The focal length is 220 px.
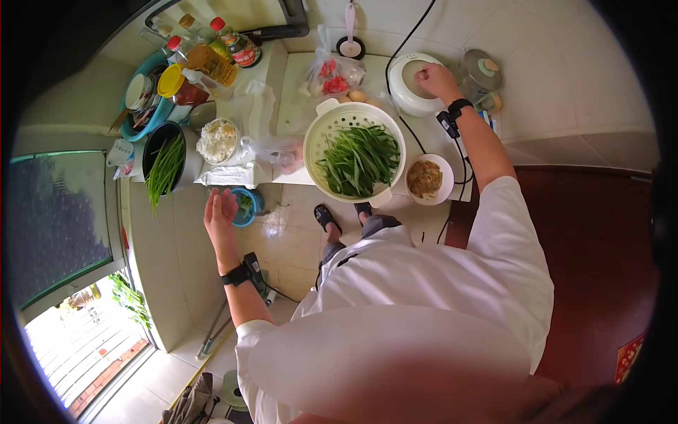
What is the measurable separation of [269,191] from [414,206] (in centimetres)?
92.4

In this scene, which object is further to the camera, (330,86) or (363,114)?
(363,114)

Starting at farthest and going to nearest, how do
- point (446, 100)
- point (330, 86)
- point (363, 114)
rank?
1. point (363, 114)
2. point (330, 86)
3. point (446, 100)

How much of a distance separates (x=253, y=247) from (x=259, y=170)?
97.3 centimetres

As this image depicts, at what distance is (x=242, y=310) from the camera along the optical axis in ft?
1.31

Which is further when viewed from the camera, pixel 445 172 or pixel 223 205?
pixel 445 172

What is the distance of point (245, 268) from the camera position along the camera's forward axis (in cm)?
44.5

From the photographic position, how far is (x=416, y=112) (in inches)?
21.11

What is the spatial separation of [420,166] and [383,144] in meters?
0.13

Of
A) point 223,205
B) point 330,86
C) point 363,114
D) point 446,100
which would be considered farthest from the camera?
point 363,114

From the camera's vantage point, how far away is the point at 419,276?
0.952ft

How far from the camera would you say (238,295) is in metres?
0.41

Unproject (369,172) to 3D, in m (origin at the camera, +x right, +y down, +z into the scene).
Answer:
(0.089, -0.115, 0.562)

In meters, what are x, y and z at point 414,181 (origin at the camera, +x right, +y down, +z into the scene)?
(0.230, -0.100, 0.598)

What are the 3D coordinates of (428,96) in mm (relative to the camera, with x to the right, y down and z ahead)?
(258, -330, 495)

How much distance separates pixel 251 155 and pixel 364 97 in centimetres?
36.0

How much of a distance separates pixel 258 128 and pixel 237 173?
0.13 m

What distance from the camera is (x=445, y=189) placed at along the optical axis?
22.45 inches

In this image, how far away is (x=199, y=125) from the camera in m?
0.50

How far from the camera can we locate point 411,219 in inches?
51.99

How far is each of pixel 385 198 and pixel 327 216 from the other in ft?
2.42

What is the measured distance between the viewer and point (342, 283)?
39.2cm
